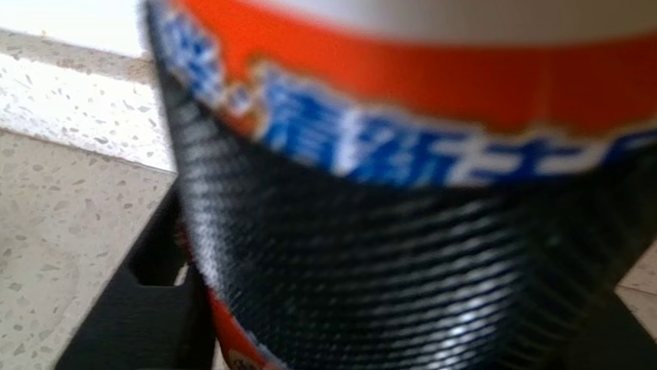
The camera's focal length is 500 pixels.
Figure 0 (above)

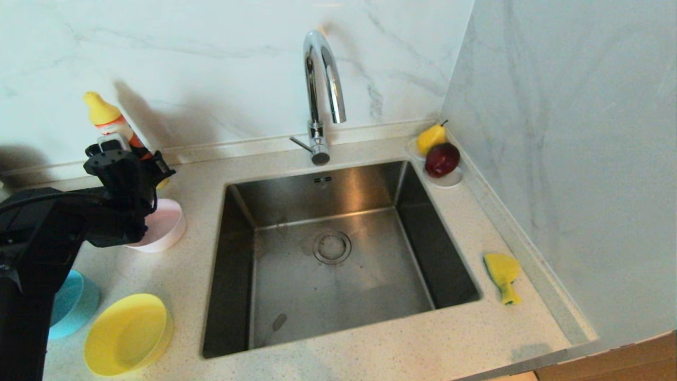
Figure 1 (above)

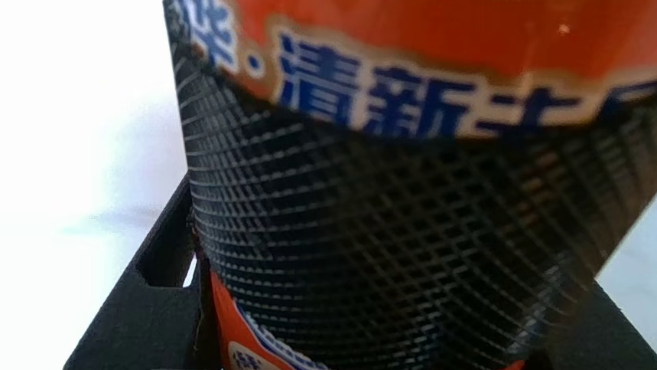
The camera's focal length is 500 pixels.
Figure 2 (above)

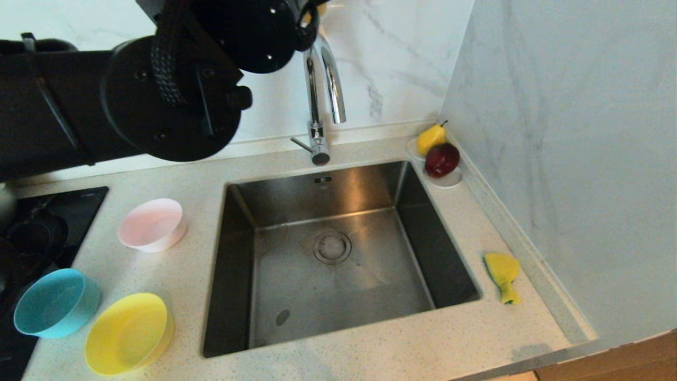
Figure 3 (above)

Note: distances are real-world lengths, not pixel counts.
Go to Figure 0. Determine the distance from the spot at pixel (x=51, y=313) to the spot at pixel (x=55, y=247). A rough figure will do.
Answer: about 2 cm
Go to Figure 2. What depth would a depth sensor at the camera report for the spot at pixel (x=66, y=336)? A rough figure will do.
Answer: about 44 cm
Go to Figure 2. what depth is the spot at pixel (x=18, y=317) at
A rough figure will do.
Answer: about 42 cm
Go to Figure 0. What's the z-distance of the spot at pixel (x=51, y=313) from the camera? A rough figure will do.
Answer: about 14 cm
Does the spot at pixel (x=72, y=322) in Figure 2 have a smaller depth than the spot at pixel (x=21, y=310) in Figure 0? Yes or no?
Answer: no
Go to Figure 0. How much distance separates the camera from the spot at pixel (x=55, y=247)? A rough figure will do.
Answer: about 15 cm
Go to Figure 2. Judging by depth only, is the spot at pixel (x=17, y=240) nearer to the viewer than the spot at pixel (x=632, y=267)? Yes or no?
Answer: yes
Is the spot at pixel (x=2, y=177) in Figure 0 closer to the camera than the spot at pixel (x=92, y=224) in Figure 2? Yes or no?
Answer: yes
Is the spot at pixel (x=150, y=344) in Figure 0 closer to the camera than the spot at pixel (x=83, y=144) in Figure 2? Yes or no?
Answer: yes
